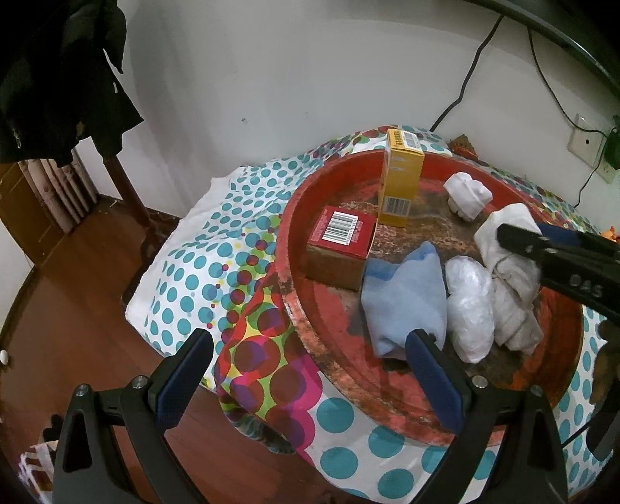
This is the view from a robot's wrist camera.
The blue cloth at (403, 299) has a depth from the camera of 13.7 centimetres.
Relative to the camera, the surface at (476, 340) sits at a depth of 12.2 centimetres.
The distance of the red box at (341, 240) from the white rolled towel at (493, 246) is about 12.8 centimetres.
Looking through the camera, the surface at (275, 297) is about 19.2 centimetres away.
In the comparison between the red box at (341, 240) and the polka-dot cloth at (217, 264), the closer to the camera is the red box.
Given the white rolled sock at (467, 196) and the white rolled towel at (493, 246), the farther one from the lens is the white rolled sock.
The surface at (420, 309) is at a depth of 12.6 centimetres.
